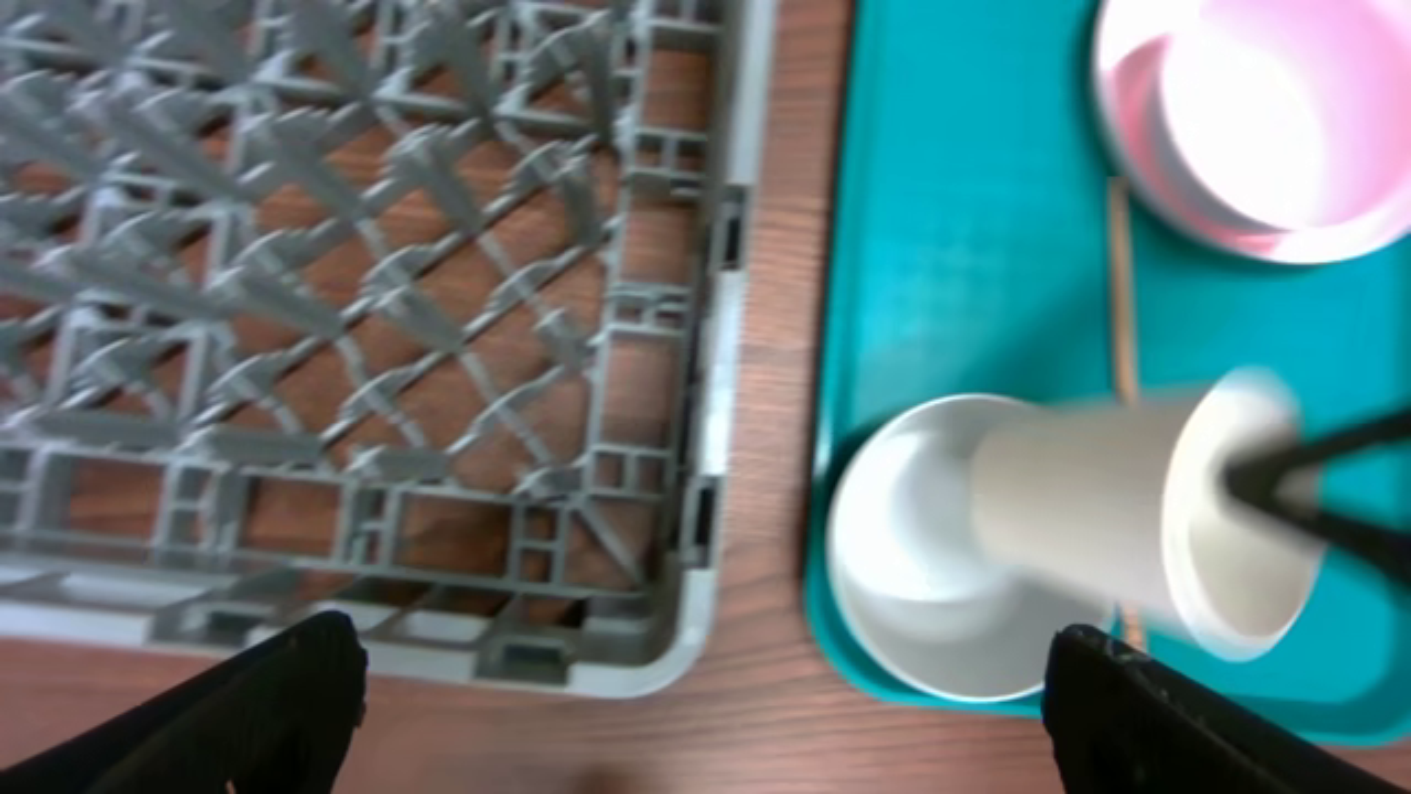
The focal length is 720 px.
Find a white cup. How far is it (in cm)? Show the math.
Location: (1105, 510)
Edge pixels: (1122, 407), (1168, 627)
Size in the image = sqrt((1168 - 1122)^2 + (627 - 407)^2) = 225 px
Real size ≈ 6.8 cm
Depth = focal length * real size / size in the image = 720 * 6.8 / 225 = 21.8 cm
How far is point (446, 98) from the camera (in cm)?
32.4
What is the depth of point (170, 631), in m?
0.212
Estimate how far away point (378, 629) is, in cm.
22.3
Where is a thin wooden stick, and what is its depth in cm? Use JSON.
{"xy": [1118, 219], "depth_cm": 34.4}
